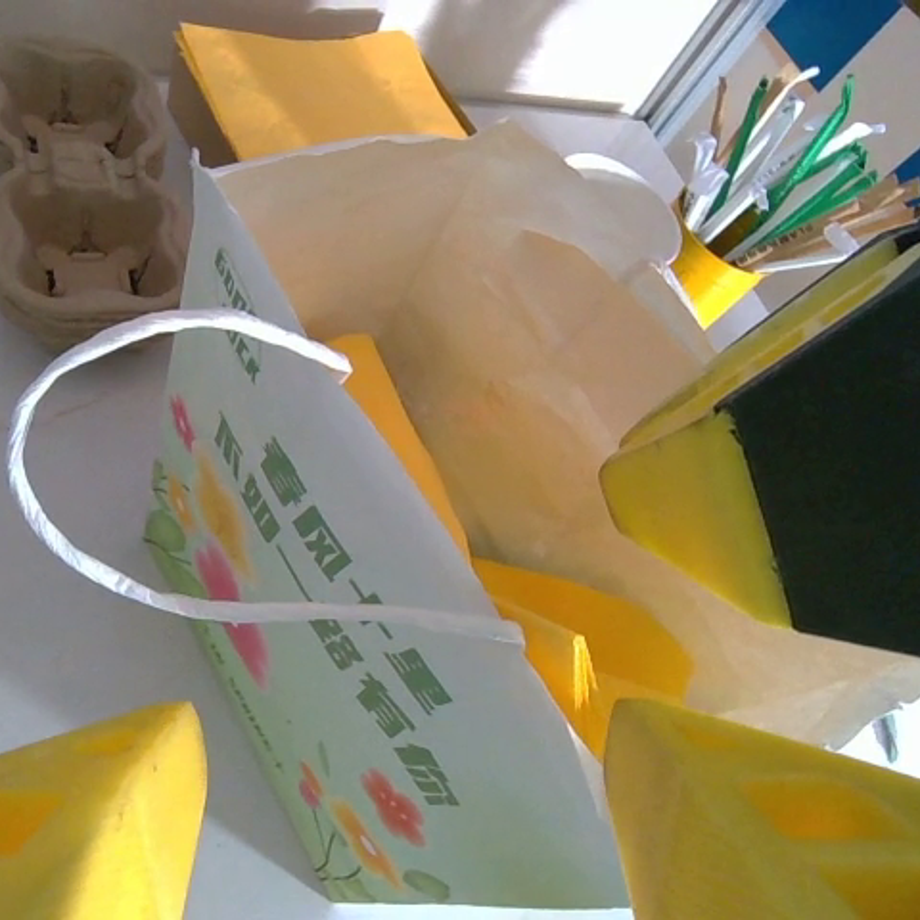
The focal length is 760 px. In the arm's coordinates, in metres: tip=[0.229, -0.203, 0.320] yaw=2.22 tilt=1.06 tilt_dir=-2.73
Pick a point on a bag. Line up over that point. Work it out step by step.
Bag: at (426, 767)
Going straight down, the gripper lands at: (143, 878)
Error right in the image ≈ 0.055 m
Error up in the image ≈ 0.020 m
Image right, in the arm's axes = (cos(yaw), sin(yaw)) = (cos(2.22), sin(2.22)) = (-0.605, 0.797)
Image up, in the arm's axes = (-sin(yaw), cos(yaw)) = (-0.797, -0.605)
Move = error right × image right + error up × image up = 0.055 × (-0.605, 0.797) + 0.020 × (-0.797, -0.605) = (-0.049, 0.032) m
Target = tip + move = (0.229, -0.203) + (-0.049, 0.032) = (0.180, -0.171) m
Distance to move = √((-0.049)² + 0.032²) = 0.059 m
Lined up before moving (within 0.02 m)? 0.059 ≥ 0.02, so no
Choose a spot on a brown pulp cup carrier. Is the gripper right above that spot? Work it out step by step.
Brown pulp cup carrier: at (87, 234)
Going straight down, the gripper lands at: (143, 878)
Error right in the image ≈ -0.093 m
Error up in the image ≈ 0.326 m
Image right, in the arm's axes = (cos(yaw), sin(yaw)) = (cos(2.22), sin(2.22)) = (-0.605, 0.797)
Image up, in the arm's axes = (-sin(yaw), cos(yaw)) = (-0.797, -0.605)
Move = error right × image right + error up × image up = -0.093 × (-0.605, 0.797) + 0.326 × (-0.797, -0.605) = (-0.204, -0.271) m
Target = tip + move = (0.229, -0.203) + (-0.204, -0.271) = (0.025, -0.474) m
Distance to move = √((-0.204)² + (-0.271)²) = 0.339 m
Lined up (within 0.02 m)? 0.339 ≥ 0.02, so no
